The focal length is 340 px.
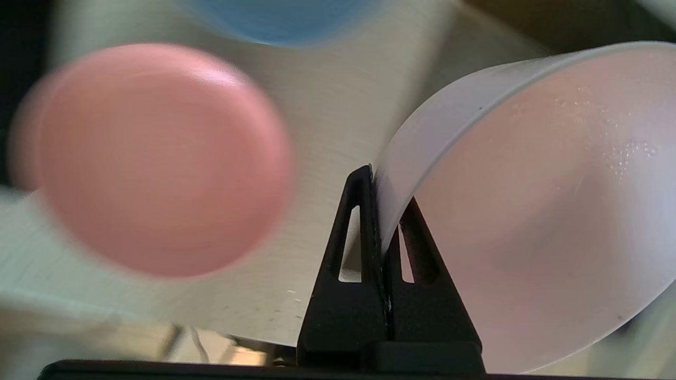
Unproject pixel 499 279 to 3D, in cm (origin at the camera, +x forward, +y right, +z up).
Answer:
(17.5, 8.2, -4.4)

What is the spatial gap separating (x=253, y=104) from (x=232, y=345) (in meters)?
0.278

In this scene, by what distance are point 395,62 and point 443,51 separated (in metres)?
0.053

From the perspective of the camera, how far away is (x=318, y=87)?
320mm

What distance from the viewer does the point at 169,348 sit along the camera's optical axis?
38.4cm

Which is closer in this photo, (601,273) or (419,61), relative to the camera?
(601,273)

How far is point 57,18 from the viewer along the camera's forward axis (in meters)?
0.263

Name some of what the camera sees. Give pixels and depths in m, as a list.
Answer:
- dish wall [528,211]: 0.174 m

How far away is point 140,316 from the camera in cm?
35.8

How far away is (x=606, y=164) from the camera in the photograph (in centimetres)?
15.5

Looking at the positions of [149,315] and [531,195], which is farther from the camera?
[149,315]

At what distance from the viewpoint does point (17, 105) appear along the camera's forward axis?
0.277 m

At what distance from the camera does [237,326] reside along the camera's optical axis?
15.34 inches

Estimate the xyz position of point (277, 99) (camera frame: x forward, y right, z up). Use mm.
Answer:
(316, -59, 88)

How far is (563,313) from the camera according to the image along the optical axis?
0.540 feet

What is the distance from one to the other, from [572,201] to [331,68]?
22.7cm

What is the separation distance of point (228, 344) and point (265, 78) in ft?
0.989

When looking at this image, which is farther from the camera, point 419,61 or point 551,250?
point 419,61
